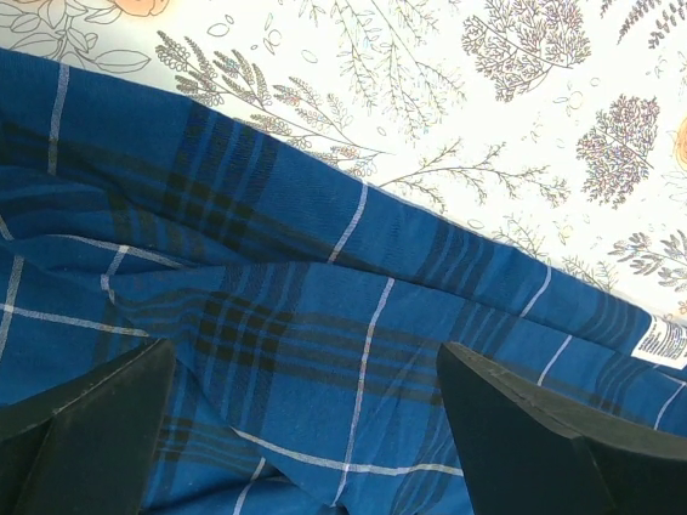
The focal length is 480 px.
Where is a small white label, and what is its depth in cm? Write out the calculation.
Position in the image: (669, 344)
Edge pixels: (658, 365), (674, 327)
Apparent span = sqrt((674 - 658)**2 + (365 - 327)**2) = 41 px
Actual span ~ 2.7 cm
Distance = focal length * actual span / apparent span = 480 * 2.7 / 41 = 31.6 cm
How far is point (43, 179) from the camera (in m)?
0.173
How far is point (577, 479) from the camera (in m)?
0.074
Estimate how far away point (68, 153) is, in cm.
18.0
